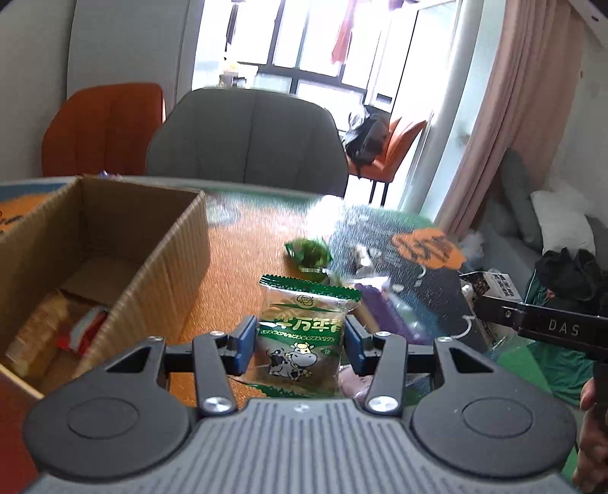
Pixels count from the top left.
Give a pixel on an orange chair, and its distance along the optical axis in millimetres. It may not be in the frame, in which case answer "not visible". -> (102, 125), 641 mm
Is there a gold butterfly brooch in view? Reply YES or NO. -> NO
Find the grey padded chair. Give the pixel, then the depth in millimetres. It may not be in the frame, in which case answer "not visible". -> (247, 137), 635 mm
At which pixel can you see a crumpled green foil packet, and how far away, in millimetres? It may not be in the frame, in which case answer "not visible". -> (307, 254), 323 mm
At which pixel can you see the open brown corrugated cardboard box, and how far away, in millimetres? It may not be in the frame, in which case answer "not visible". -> (113, 243), 254 mm
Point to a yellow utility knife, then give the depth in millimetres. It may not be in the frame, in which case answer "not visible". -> not visible
